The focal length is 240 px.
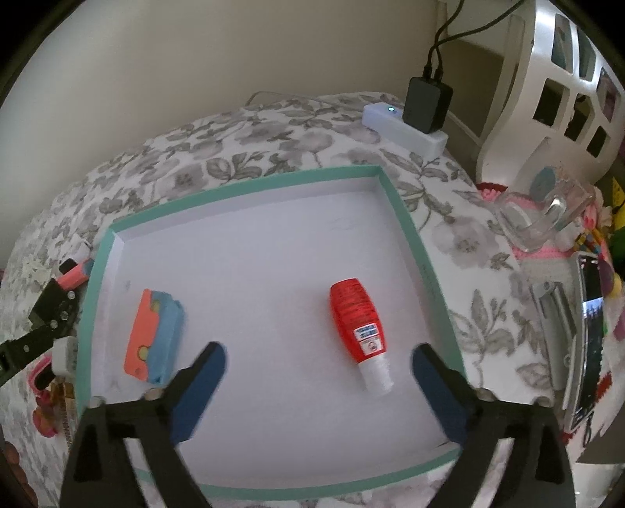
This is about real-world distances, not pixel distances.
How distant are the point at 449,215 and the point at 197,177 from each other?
11.32 inches

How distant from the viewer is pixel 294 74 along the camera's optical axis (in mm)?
335

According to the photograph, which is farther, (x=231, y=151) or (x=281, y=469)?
(x=231, y=151)

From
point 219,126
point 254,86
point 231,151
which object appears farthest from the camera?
point 254,86

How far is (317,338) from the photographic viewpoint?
6.25 inches

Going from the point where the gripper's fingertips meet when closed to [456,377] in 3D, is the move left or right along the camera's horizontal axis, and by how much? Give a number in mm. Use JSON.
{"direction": "right", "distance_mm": 49}

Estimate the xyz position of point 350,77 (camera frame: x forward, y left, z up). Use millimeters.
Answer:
(351, -67, 386)

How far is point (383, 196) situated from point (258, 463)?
23.6 centimetres

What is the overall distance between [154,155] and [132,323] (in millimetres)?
302

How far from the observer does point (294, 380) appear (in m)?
0.146

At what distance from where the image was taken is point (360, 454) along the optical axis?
121mm

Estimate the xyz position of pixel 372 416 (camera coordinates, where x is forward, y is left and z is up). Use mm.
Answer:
(133, -36, -90)

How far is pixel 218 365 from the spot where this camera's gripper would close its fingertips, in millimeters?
57

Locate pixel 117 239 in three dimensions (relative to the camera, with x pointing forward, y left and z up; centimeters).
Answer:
(20.0, 22.4, 4.0)

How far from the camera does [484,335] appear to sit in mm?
152

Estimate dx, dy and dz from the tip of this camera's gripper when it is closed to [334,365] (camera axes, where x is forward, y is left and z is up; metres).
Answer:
(0.021, -0.011, -0.022)

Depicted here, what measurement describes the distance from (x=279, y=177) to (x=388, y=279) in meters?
0.125

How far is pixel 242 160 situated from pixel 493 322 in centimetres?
31.1

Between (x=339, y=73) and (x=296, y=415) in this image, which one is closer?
(x=296, y=415)

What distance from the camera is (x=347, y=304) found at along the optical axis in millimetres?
149

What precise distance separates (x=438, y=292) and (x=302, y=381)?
0.106 meters

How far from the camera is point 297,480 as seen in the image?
0.114 meters

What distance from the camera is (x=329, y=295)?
0.173 m

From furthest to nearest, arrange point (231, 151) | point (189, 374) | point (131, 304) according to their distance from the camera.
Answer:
1. point (231, 151)
2. point (131, 304)
3. point (189, 374)

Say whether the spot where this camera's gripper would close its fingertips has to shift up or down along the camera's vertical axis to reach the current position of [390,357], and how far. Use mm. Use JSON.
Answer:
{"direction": "down", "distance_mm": 19}

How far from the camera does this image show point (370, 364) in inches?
5.21

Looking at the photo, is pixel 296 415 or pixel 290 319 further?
pixel 290 319
